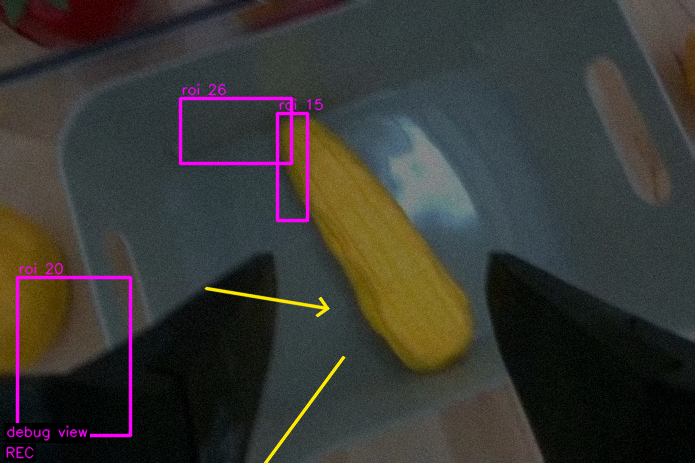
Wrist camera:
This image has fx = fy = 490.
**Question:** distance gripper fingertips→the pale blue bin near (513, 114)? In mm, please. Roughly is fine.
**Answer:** 160

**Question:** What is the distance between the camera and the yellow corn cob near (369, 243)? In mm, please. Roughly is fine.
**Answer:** 195

